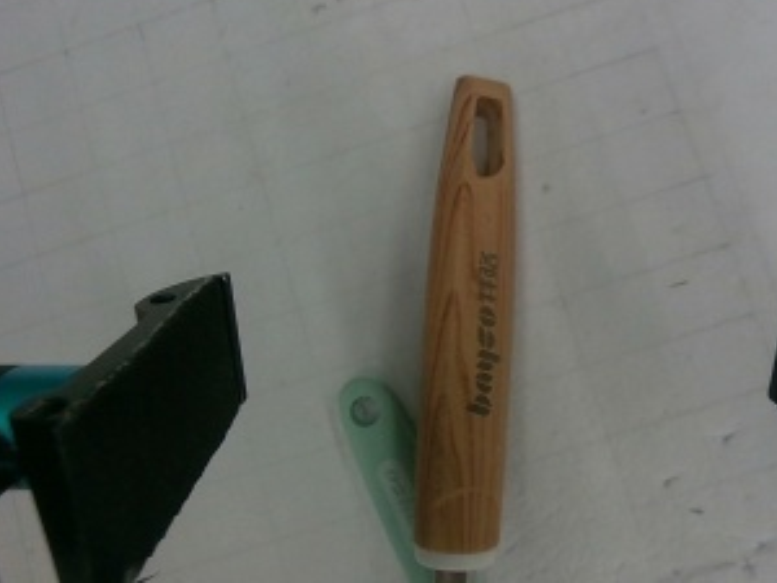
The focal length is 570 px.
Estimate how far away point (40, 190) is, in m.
0.164
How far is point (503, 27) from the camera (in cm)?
15.9
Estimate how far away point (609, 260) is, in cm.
15.0
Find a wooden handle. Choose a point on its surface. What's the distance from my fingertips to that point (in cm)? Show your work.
Where the fingertips would meet: pixel (491, 304), depth: about 11.2 cm
Wooden handle: pixel (475, 338), depth: about 13.3 cm
Ahead = object depth - fingertip depth = 13.3 - 11.2 = 2.1 cm
Right of the fingertips: about -0.2 cm
Down from the fingertips: about 0.9 cm
Straight-line distance = sqrt(ahead^2 + right^2 + down^2) = sqrt(2.1^2 + (-0.2)^2 + 0.9^2) = 2.3 cm
